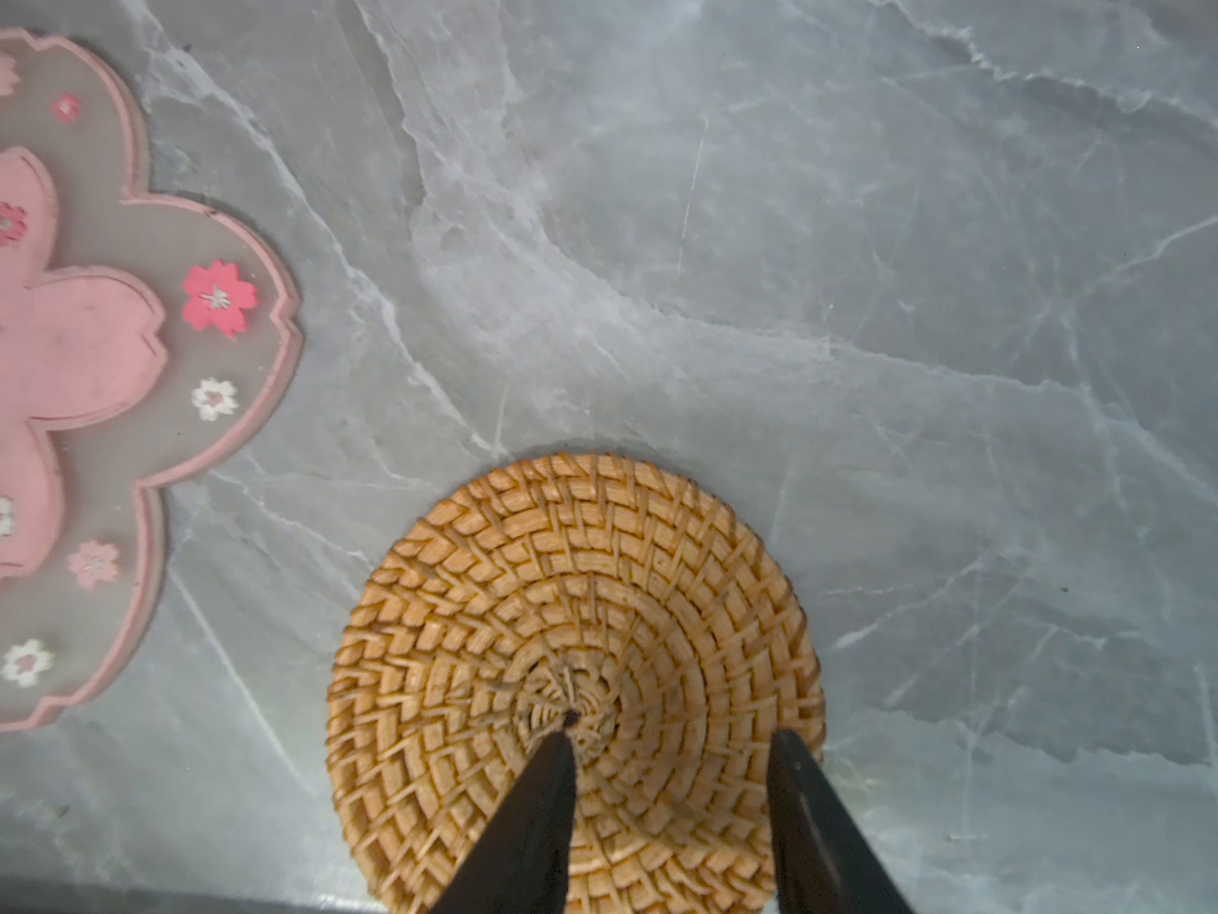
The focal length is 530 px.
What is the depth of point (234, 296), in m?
0.13
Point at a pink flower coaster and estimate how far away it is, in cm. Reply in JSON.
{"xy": [67, 423], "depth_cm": 12.3}
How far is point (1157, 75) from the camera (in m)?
0.14
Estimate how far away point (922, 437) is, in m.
0.13
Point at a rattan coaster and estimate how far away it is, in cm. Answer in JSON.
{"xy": [580, 594], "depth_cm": 11.9}
